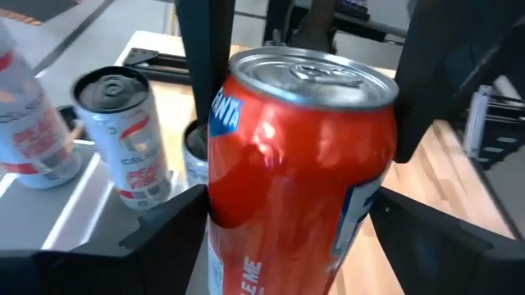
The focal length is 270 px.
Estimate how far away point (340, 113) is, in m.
0.068
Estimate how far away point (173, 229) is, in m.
0.074
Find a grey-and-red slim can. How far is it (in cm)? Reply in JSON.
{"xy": [116, 109], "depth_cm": 19.1}
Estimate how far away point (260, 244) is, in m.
0.085
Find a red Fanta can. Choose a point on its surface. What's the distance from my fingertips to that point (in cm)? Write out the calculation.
Where the fingertips would meet: pixel (289, 196), depth ~ 11.0 cm
Red Fanta can: pixel (303, 134), depth ~ 6.7 cm
Forward = object depth - fingertip depth = 6.7 - 11.0 = -4.3 cm
Right of the fingertips ~ 0.0 cm
Down from the fingertips ~ -2.3 cm
Straight-line distance = sqrt(forward**2 + right**2 + down**2) = sqrt((-4.3)**2 + 0.0**2 + (-2.3)**2) = 4.9 cm
